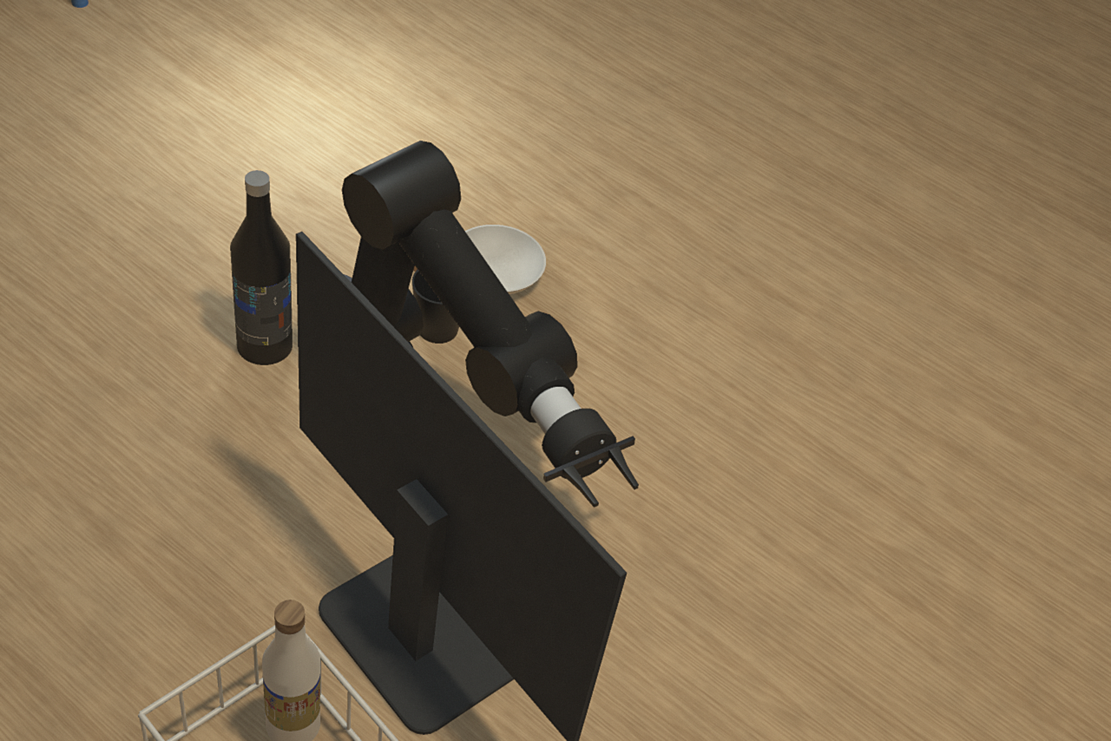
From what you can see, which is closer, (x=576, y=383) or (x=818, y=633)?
(x=818, y=633)

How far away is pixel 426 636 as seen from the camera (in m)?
1.590

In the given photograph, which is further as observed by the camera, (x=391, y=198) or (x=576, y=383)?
(x=576, y=383)

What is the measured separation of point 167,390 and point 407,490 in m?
0.555

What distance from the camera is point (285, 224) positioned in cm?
209.3

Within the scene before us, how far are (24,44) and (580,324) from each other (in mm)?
1066

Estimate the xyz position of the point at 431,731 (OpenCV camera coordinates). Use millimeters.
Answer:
(-139, 406, 1563)

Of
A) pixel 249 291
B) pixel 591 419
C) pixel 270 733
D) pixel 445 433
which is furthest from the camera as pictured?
pixel 249 291

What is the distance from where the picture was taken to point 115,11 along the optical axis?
2395 millimetres

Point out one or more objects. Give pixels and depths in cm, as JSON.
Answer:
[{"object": "bottle", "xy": [261, 278], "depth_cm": 178.0}]

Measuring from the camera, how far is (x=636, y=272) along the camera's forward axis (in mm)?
2118

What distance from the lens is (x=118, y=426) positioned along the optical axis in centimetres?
180.1

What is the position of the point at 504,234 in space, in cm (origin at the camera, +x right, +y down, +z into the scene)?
(-7.7, -20.5, 210.1)

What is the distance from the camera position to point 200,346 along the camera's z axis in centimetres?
191.0

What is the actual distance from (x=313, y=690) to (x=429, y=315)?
617mm

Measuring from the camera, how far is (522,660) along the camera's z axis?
1439mm

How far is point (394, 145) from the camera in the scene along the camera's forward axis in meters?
2.247

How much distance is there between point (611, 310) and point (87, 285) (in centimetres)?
74.9
